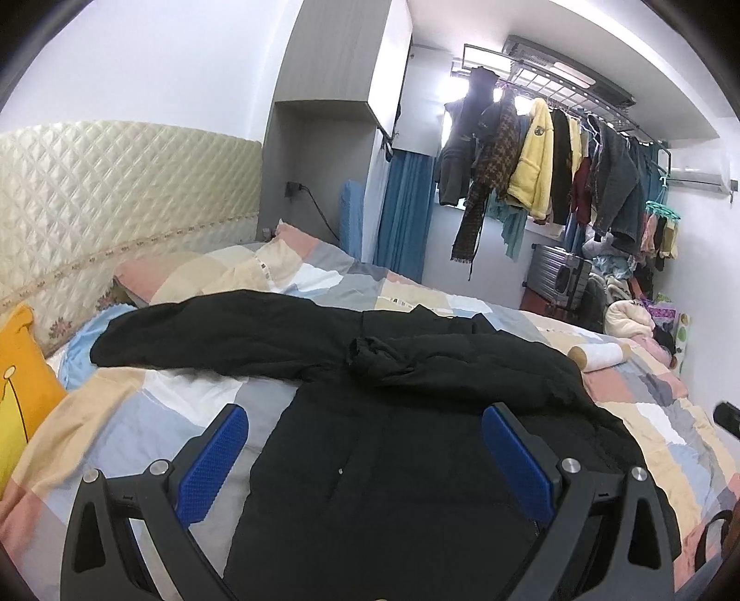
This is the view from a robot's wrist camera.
Measured from the camera, the closer of pixel (324, 509) and pixel (570, 238) is pixel (324, 509).
Taking depth into account, pixel (217, 377) and pixel (570, 238) are 268.8 cm apart.
The distance of pixel (406, 201) from pixel (225, 348) is about 207.3 cm.
From the lens, pixel (465, 101) is about 119.4 cm away.
The depth of pixel (217, 377) is 40.3 cm.
